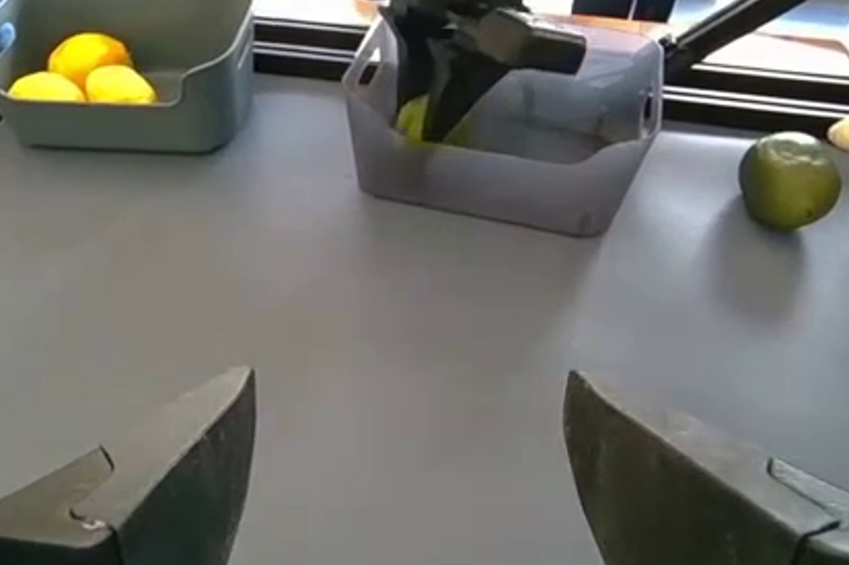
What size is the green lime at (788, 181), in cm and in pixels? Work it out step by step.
Actual size ≈ 6.1 cm
Opposite edges: (773, 134), (803, 224)
Apparent size = √((803 − 773)² + (224 − 134)²) = 95 px
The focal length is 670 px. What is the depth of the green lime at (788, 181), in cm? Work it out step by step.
Depth = focal length × actual size ÷ apparent size = 670 × 6.1 ÷ 95 = 43.0 cm
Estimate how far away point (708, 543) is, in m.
0.07
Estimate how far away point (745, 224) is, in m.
0.44
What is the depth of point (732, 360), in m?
0.37
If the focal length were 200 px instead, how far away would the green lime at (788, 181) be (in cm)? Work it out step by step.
Depth = focal length × actual size ÷ apparent size = 200 × 6.1 ÷ 95 = 12.8 cm
